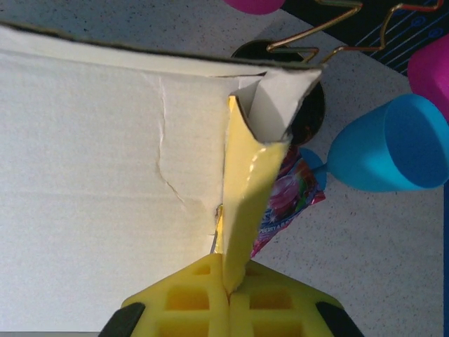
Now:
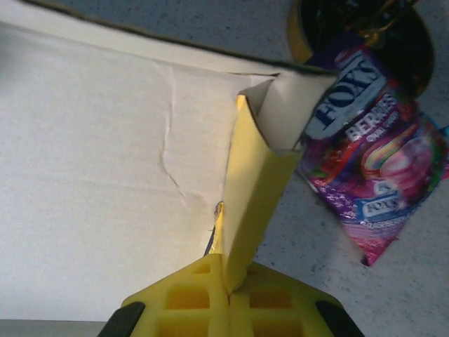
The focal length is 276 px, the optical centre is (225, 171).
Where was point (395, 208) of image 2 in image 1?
[268, 220]
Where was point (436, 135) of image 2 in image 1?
[307, 173]
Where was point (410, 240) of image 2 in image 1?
[286, 243]
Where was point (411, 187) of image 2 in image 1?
[280, 207]
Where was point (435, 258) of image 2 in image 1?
[302, 256]
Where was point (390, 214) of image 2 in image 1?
[265, 224]
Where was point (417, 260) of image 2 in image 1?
[289, 257]
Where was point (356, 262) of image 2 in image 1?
hidden
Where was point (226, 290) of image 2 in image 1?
on the gripper
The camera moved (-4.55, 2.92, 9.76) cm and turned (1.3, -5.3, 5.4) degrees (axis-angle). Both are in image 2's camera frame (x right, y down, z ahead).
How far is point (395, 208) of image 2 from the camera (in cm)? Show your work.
Match in image 1: (268, 220)
Lens distortion: small
With the camera's turn undone = (268, 220) rotated by (-1.3, 5.3, -5.4) degrees = (300, 222)
Parallax in x = 300 − 395 = -95 px
Pixels from centre = 300 − 225 = 75 px
Depth = (focal length × move right − pixels from centre × move ahead) / parallax = (276 × (-4.55) − 75 × 9.76) / (-95) = (-1255.8 − 732) / (-95) = -1987.8 / (-95) = 20.9 cm
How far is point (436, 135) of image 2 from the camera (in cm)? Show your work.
Match in image 1: (307, 173)
Lens distortion: small
With the camera's turn undone = (307, 173) rotated by (-1.3, 5.3, -5.4) degrees = (336, 170)
Parallax in x = 336 − 436 = -100 px
Pixels from centre = 336 − 225 = 111 px
Depth = (focal length × move right − pixels from centre × move ahead) / parallax = (276 × (-4.55) − 111 × 9.76) / (-100) = (-1255.8 − 1083.36) / (-100) = -2339.16 / (-100) = 23.4 cm
